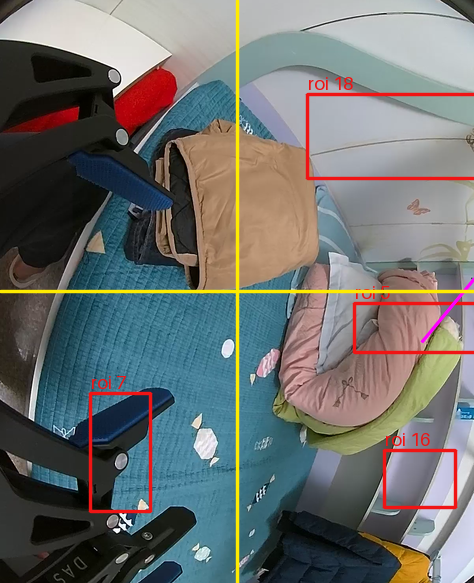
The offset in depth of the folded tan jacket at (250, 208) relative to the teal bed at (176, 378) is -0.106 m.
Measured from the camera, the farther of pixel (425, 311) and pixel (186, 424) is pixel (425, 311).
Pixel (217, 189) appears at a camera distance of 0.297 m.
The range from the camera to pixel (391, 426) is 0.569 m.
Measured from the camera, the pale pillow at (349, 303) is 0.643 m away.
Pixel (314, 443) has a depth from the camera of 0.680 m.
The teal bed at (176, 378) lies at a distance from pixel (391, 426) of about 0.681 m.
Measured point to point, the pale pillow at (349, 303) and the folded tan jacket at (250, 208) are 0.466 m apart.
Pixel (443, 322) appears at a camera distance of 0.513 m.
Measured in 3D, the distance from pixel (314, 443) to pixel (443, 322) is 0.577 m.
